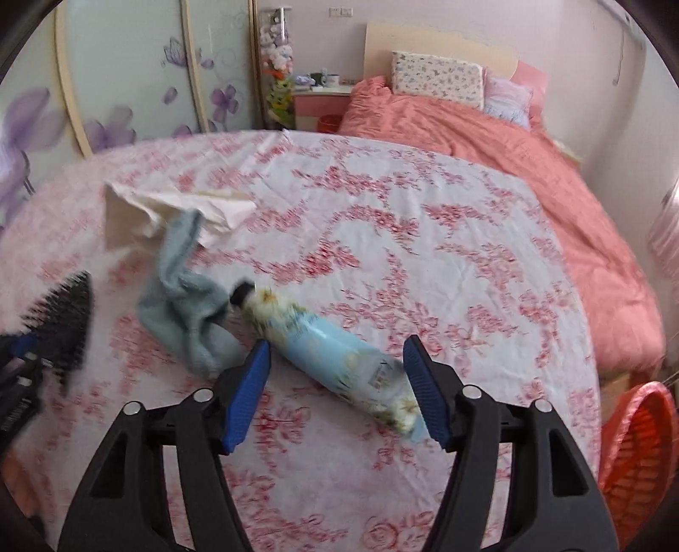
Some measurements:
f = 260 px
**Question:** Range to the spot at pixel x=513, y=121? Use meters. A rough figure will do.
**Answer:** It's roughly 1.32 m from the lens.

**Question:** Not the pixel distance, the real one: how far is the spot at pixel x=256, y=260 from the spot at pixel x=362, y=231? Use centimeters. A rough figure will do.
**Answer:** Looks like 8 cm.

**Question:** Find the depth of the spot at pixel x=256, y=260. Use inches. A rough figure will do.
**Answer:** About 7 in from the camera.

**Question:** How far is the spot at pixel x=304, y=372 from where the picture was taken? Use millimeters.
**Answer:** 125 mm from the camera.

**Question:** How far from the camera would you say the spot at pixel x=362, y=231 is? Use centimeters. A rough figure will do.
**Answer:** The camera is 19 cm from the spot at pixel x=362, y=231.

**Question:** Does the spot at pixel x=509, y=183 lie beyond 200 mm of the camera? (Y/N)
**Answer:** Y

